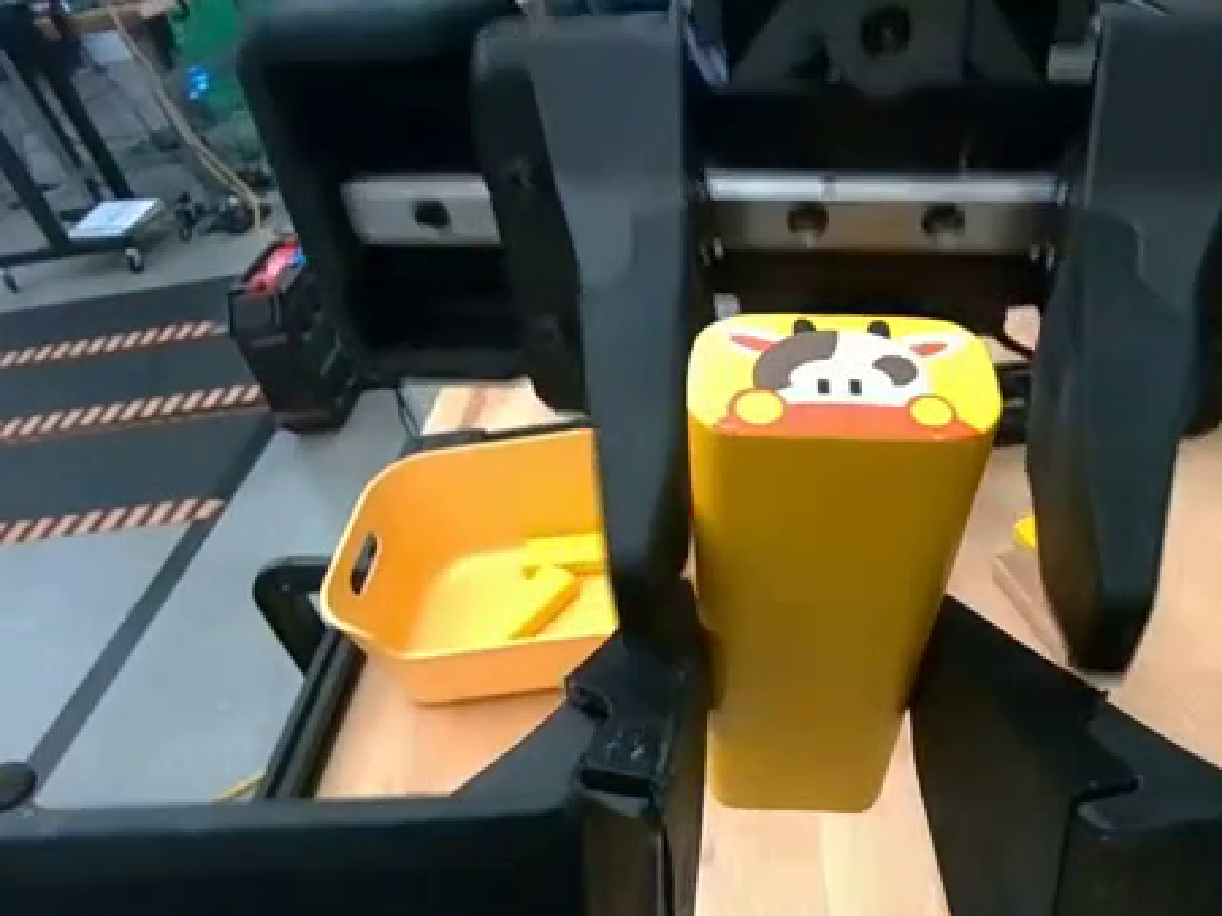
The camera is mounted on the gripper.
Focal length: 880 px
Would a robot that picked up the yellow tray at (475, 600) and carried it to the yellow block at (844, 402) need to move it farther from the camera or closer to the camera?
closer
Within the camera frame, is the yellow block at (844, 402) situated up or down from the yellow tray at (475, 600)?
up
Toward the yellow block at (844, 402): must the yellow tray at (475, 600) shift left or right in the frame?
right
